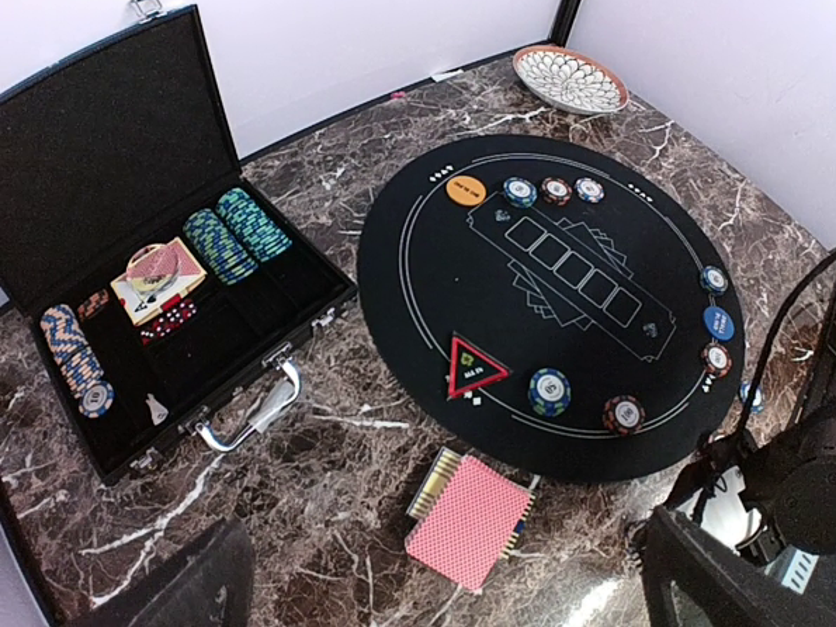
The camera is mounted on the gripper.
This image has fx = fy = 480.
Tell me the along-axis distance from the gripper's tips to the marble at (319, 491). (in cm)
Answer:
~21.0 centimetres
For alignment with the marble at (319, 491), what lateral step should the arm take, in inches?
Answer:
4.0 inches to the left
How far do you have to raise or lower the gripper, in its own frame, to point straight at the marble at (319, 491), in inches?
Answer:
8.5 inches down
